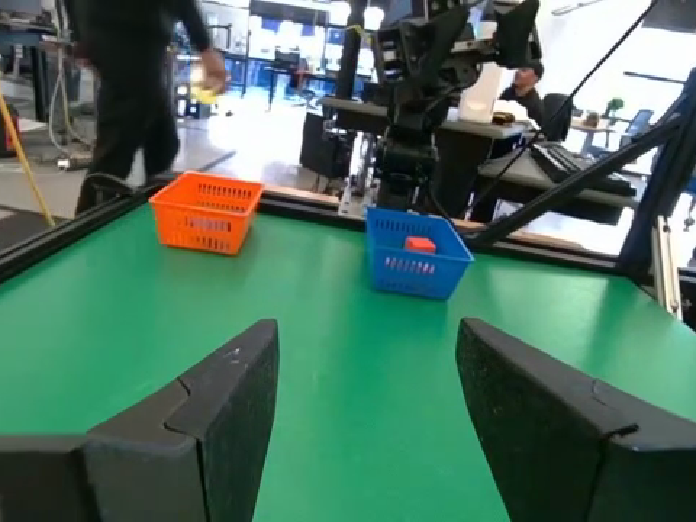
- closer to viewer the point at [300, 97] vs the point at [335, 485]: the point at [335, 485]
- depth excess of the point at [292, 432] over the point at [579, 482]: 24 cm
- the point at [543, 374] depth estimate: 8 cm
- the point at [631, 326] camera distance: 55 cm
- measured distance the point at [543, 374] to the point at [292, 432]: 26 cm
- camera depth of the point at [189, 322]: 41 cm
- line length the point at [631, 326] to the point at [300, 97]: 395 cm
